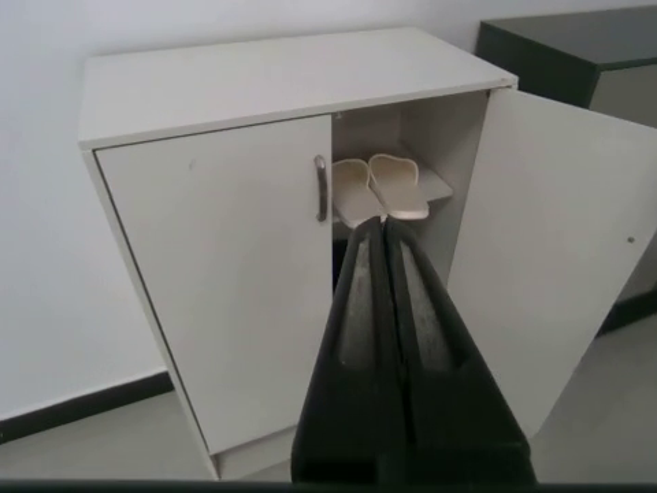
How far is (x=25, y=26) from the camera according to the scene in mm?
686

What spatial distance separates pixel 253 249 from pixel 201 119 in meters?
0.21

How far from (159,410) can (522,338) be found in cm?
93.0

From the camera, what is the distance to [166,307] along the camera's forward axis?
0.66 metres

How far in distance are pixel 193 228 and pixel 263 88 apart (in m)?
0.21

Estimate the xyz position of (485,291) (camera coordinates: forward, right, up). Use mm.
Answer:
(865, 307, -87)

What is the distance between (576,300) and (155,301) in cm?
66.5

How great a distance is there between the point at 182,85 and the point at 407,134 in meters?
0.54

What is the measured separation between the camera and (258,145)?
562 mm

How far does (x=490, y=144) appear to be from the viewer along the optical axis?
2.341ft

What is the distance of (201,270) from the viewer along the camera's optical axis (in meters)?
0.65

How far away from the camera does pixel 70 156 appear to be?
0.80m

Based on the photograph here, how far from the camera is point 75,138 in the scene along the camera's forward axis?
775mm

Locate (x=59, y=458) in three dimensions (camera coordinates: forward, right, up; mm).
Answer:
(1113, -657, -518)

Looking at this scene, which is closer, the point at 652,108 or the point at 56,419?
the point at 652,108

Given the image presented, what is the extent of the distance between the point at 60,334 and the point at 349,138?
778 millimetres

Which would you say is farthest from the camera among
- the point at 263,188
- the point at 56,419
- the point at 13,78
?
the point at 56,419

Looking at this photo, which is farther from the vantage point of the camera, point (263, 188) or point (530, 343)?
point (530, 343)

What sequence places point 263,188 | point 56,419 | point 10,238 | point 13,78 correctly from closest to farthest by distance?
point 263,188, point 13,78, point 10,238, point 56,419

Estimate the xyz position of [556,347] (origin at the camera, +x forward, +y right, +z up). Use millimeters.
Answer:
(802, 419, -184)

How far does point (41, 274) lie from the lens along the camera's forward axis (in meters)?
0.92

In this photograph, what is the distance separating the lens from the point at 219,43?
2.583ft
